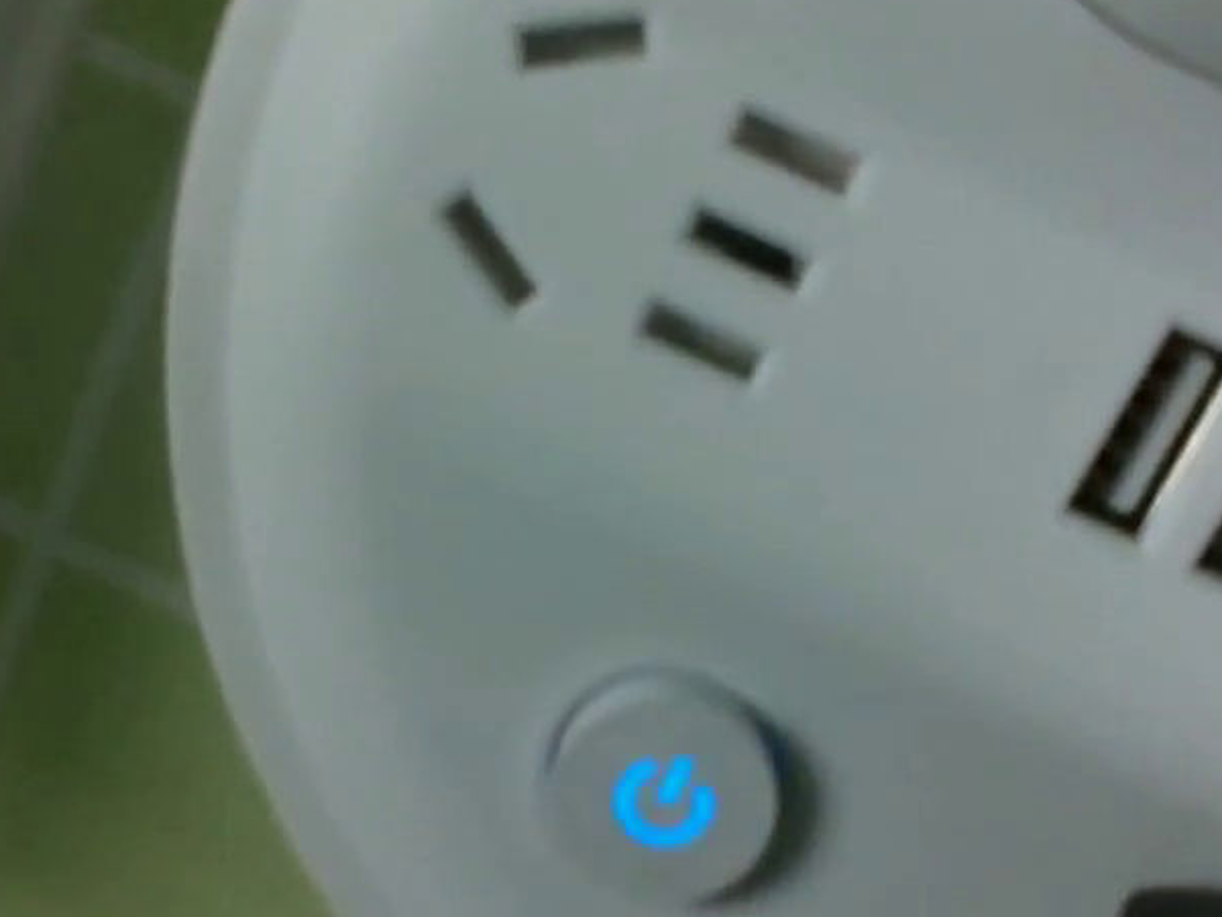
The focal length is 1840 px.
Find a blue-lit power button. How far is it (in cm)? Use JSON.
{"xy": [658, 791], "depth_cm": 12.0}
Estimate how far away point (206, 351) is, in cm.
12.0
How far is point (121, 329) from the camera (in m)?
0.15
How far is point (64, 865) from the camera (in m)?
0.16
